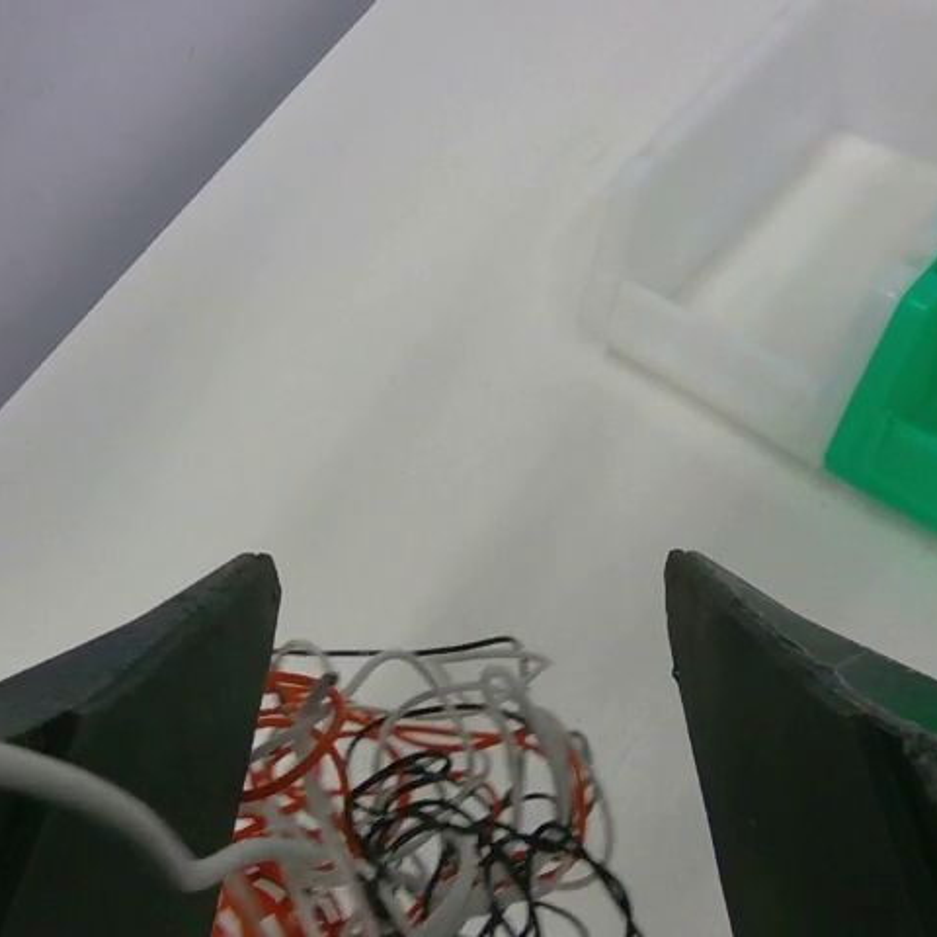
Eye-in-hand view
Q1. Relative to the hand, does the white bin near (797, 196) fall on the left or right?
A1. The white bin near (797, 196)? right.

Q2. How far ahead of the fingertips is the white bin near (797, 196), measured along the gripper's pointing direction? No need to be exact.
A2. That'd be 11 inches.

